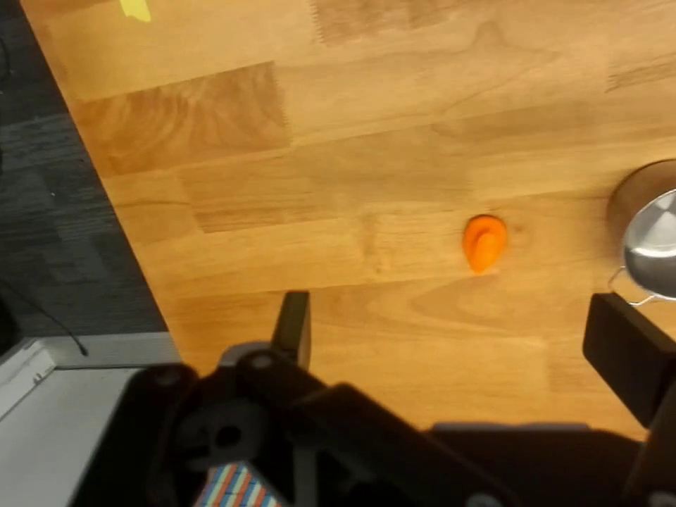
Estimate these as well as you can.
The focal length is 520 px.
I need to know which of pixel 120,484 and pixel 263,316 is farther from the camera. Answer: Pixel 263,316 is more distant.
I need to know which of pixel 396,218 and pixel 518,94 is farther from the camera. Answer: Pixel 396,218 is more distant.
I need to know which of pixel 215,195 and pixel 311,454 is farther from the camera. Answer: Pixel 215,195 is more distant.
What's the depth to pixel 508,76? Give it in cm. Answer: It's roughly 41.0 centimeters from the lens.
